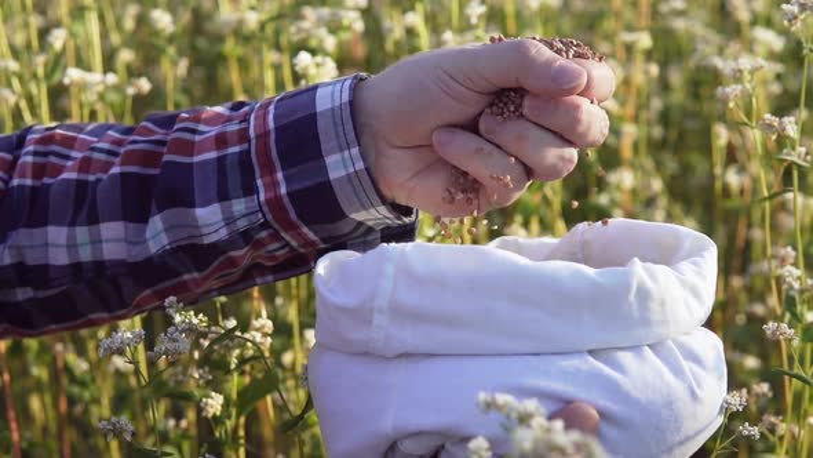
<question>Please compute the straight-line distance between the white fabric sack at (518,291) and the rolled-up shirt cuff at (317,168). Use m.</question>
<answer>It comes to 0.173 meters.</answer>
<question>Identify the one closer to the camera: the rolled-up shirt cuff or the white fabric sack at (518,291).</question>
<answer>The white fabric sack is the nearer one.</answer>
